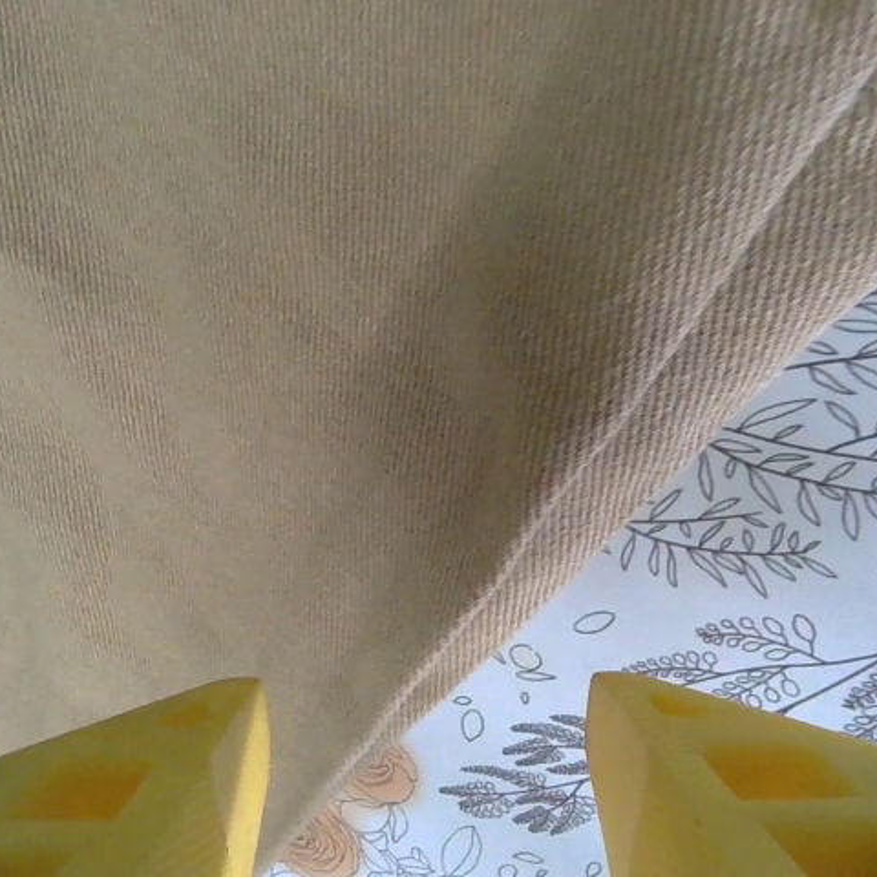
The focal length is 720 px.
The approach depth from the fingertips to the tan fabric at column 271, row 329 is about 5 centimetres.
Lining my fingers up with the tan fabric takes a sideways move of 3 centimetres to the left.
In the camera picture, the jaws need to travel toward the tan fabric by going up.
